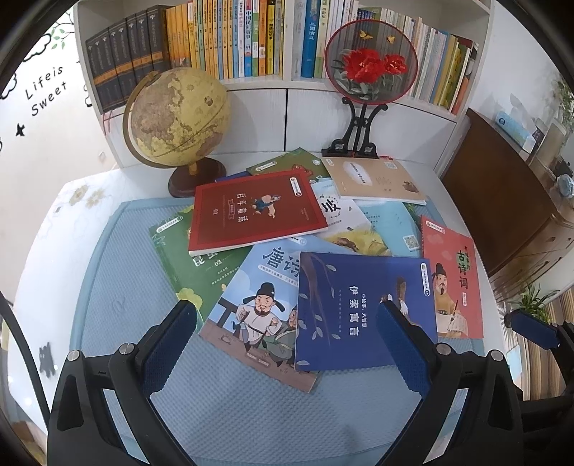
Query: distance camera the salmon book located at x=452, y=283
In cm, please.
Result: 31.7 centimeters
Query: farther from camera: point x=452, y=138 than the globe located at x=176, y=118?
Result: Yep
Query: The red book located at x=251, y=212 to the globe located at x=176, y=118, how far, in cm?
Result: 20.4 centimeters
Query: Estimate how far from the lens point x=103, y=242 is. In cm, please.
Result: 35.0 centimeters
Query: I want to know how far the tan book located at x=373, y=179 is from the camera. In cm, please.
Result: 44.5 centimeters
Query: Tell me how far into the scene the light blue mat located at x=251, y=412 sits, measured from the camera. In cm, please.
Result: 21.7 centimeters
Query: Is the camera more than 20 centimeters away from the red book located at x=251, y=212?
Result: Yep
